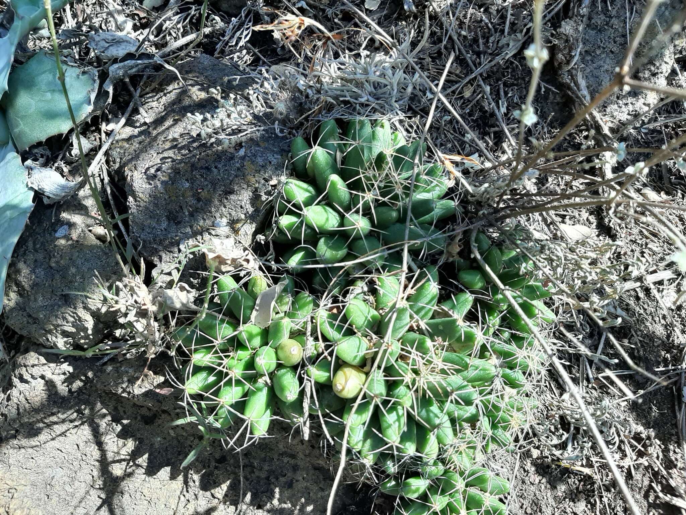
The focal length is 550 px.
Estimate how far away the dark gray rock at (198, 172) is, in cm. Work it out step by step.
Endpoints: (199, 55), (199, 242)
Actual size ≈ 9.0 cm
Apparent size = 242 − 55 = 187 px
Depth = focal length × actual size / apparent size = 550 × 9.0 / 187 = 26.5 cm
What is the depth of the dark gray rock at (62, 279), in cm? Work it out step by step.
Endpoints: (82, 189), (82, 347)
Actual size ≈ 7.8 cm
Apparent size = 347 − 189 = 158 px
Depth = focal length × actual size / apparent size = 550 × 7.8 / 158 = 27.2 cm
